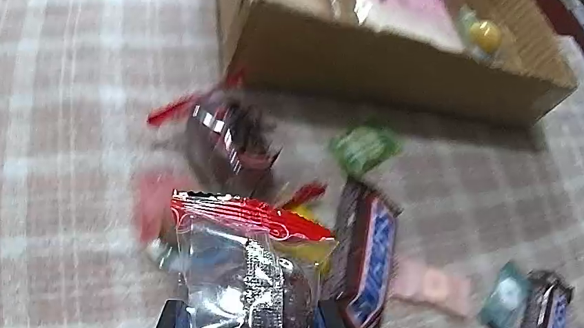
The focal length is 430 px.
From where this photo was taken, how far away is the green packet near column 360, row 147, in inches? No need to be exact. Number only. 9
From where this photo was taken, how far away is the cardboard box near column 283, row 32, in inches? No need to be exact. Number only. 7
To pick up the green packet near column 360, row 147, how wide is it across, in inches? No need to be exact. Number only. 1
